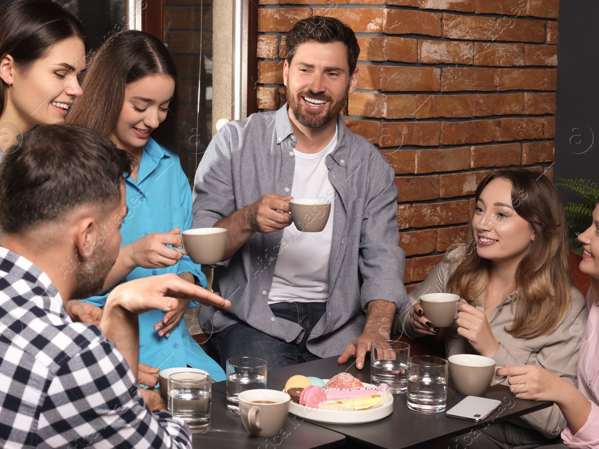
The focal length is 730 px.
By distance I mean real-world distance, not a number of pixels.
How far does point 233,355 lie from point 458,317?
88 cm

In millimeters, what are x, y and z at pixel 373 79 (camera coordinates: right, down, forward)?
(300, -591, 2968)

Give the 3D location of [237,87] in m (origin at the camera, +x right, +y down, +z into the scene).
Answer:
(-0.28, -0.61, 3.25)

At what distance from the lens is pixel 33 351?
1123 millimetres

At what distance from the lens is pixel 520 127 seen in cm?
363

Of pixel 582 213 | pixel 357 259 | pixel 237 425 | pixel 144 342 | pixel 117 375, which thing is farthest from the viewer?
pixel 582 213

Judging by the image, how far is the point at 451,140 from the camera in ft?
10.8

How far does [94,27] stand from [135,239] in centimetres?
89

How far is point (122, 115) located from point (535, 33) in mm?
2241

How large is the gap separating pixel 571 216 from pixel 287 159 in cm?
154

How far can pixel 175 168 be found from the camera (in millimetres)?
2582

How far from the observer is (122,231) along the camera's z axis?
2385 mm

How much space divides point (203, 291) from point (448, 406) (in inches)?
27.2

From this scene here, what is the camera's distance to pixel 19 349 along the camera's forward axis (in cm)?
112

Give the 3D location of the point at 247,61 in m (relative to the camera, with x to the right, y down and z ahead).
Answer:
(-0.23, -0.72, 3.21)

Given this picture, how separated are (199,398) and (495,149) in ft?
7.89

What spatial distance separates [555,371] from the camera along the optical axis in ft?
7.17

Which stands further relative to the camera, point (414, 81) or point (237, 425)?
point (414, 81)

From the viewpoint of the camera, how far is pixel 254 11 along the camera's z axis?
319 centimetres

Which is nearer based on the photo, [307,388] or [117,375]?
[117,375]

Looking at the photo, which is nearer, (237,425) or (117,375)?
(117,375)

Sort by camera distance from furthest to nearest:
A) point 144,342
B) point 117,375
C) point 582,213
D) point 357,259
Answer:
point 582,213
point 357,259
point 144,342
point 117,375

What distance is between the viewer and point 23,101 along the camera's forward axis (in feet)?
6.66
